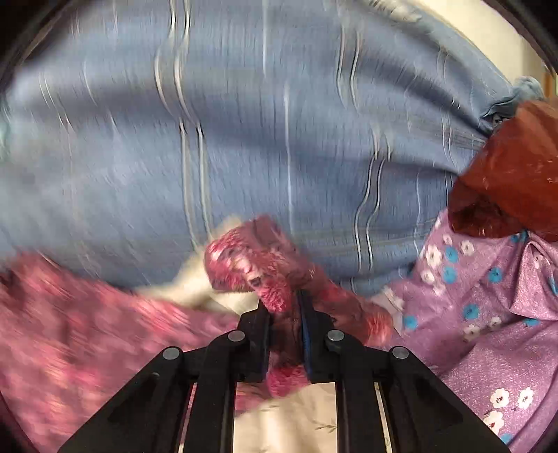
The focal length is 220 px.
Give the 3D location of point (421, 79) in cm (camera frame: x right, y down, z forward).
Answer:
(14.6, -16.7, 14.3)

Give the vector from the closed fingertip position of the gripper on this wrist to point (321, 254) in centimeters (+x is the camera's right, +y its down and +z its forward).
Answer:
(3.5, -2.1, 6.9)

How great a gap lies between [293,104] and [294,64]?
0.04 meters

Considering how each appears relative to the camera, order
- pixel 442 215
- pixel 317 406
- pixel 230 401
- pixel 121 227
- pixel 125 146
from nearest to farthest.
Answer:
pixel 230 401
pixel 317 406
pixel 125 146
pixel 121 227
pixel 442 215

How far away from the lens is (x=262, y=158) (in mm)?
168

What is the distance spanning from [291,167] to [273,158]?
1.6 centimetres

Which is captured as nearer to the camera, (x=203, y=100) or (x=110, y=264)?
(x=203, y=100)

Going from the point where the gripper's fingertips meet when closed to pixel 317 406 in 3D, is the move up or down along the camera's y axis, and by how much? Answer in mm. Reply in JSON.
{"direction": "down", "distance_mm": 91}

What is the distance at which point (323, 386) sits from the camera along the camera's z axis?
0.13m

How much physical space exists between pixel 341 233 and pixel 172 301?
0.17m

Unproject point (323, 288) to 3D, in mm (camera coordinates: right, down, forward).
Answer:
(26, 33, 135)

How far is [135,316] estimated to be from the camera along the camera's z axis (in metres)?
0.15

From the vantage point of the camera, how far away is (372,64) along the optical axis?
135 mm

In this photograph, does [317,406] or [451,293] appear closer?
[317,406]

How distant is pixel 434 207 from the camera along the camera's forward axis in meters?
0.21

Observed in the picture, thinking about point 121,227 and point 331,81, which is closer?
point 331,81

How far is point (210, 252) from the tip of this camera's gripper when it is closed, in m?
0.06

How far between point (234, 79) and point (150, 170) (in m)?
0.11

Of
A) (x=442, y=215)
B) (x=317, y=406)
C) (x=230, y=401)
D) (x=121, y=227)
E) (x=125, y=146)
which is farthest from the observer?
(x=442, y=215)

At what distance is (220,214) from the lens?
0.604 feet

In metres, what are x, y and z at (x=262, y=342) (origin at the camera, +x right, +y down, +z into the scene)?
(-0.008, 0.040, 0.074)

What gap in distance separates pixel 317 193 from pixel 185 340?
0.16 m

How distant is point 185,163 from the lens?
0.17 meters

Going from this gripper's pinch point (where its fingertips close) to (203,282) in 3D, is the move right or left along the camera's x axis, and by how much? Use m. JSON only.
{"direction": "left", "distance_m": 0.067}

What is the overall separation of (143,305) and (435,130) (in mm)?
340

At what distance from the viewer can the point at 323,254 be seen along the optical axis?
0.652 feet

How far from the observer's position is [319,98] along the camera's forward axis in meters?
0.14
